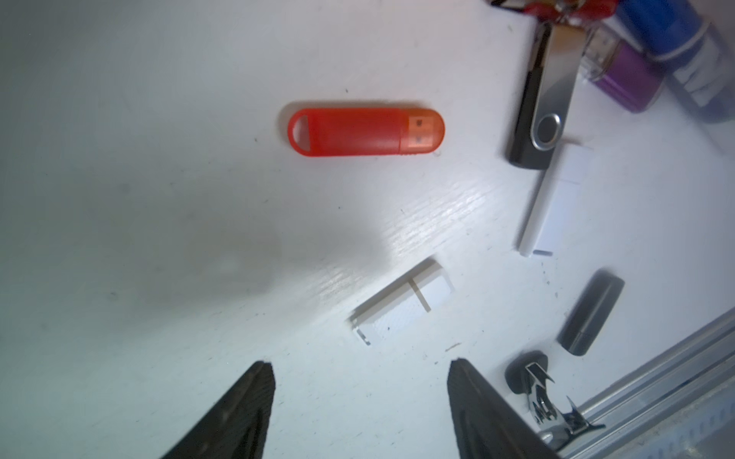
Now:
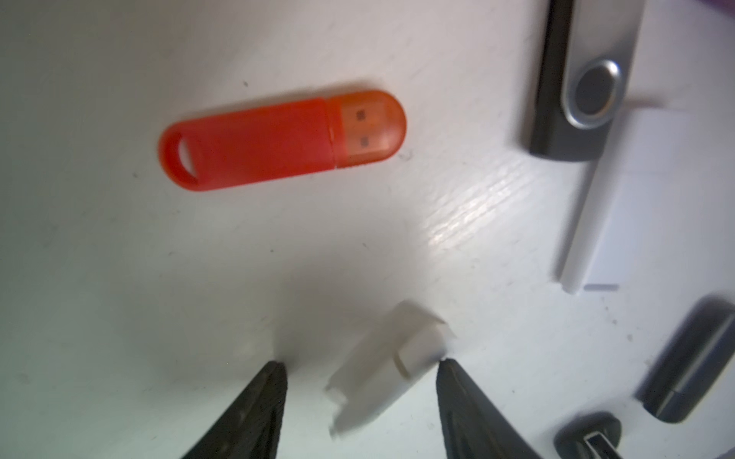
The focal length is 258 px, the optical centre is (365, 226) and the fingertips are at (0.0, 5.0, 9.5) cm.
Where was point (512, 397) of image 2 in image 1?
[481, 335]
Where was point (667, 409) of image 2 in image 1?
[575, 345]
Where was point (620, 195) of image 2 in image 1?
[557, 193]
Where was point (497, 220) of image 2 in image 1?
[485, 203]
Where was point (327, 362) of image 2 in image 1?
[358, 292]
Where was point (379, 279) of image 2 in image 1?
[407, 237]
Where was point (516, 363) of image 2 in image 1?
[487, 309]
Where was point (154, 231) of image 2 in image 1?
[258, 181]
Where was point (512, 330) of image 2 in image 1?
[487, 283]
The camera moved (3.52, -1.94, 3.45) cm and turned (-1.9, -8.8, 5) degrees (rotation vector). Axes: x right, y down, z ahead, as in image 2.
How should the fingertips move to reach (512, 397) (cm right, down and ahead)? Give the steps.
In image 1: (481, 335)
Lens distortion: small
Without the rotation = (481, 335) rotated by (1.9, 8.8, -5) degrees = (540, 321)
Disparity in y = 321 - 397 = -76 px
Pixels from centre = 321 - 226 = 95 px
Depth = (focal length × move down - pixels from centre × move ahead) / disparity = (258 × (-1.94) - 95 × 3.45) / (-76) = (-500.52 - 327.75) / (-76) = -828.27 / (-76) = 10.9 cm
Right of the camera ≈ 6.2 cm
Down from the camera ≈ 6.8 cm
From the fingertips = (right, down, depth) - fingertips = (6.2, 6.8, 10.9) - (0.0, 5.0, 9.5) = (6.2, 1.8, 1.4) cm
If I closed now, would that point be between the fingertips? no
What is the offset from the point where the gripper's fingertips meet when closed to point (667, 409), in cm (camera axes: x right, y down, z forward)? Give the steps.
In image 1: (575, 345)
Lens distortion: small
Without the rotation = (575, 345) rotated by (1.9, 8.8, -5) degrees = (658, 330)
Disparity in y = 330 - 409 = -79 px
Pixels from centre = 330 - 226 = 104 px
Depth = (focal length × move down - pixels from centre × move ahead) / disparity = (258 × (-1.94) - 104 × 3.45) / (-79) = (-500.52 - 358.8) / (-79) = -859.32 / (-79) = 10.9 cm
Right of the camera ≈ 12.9 cm
Down from the camera ≈ 7.3 cm
From the fingertips = (right, down, depth) - fingertips = (12.9, 7.3, 10.9) - (0.0, 5.0, 9.5) = (12.9, 2.3, 1.4) cm
If I closed now, would that point be between the fingertips? no
